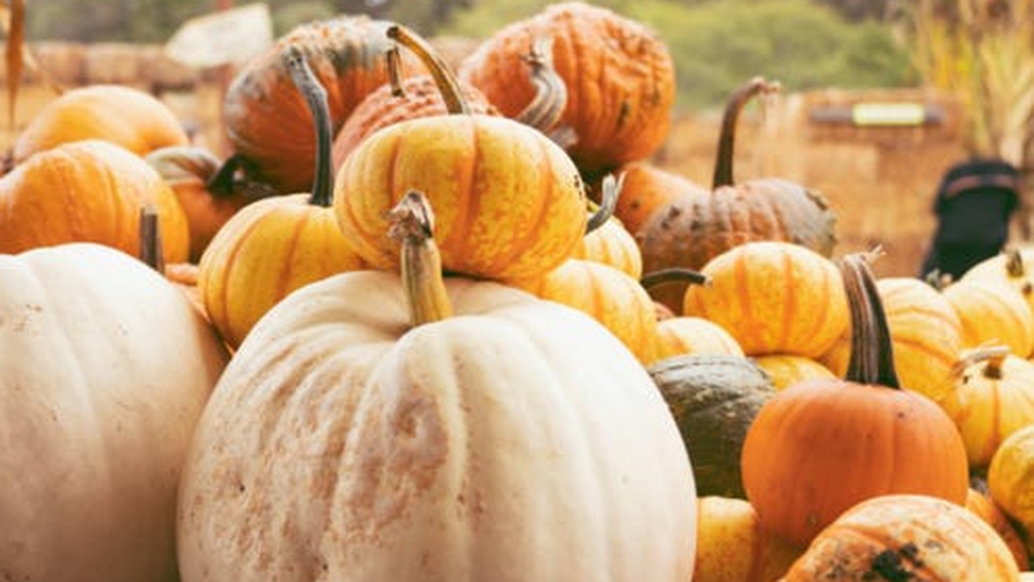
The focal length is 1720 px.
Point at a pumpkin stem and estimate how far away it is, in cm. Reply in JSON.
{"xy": [322, 124], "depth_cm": 128.5}
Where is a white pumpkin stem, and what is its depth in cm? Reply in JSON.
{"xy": [420, 259], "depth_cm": 103.4}
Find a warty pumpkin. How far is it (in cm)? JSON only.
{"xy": [434, 514], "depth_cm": 97.9}
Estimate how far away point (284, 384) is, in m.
1.06
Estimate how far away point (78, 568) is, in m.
1.13
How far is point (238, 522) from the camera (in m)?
1.04
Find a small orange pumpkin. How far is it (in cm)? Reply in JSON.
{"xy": [849, 432], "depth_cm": 113.8}
